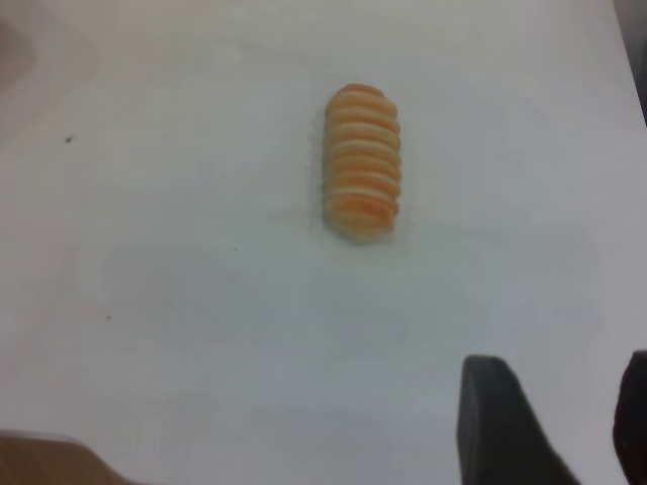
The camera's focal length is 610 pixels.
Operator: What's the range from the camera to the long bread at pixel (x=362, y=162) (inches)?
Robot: 18.8 inches
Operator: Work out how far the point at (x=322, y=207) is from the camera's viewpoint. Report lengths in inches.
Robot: 19.1 inches
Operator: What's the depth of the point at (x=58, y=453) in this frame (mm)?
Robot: 398 millimeters
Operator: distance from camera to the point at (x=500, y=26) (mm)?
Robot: 634 millimeters
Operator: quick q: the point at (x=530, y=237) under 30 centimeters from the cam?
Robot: nope
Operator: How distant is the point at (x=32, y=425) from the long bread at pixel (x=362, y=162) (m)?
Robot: 0.296 meters
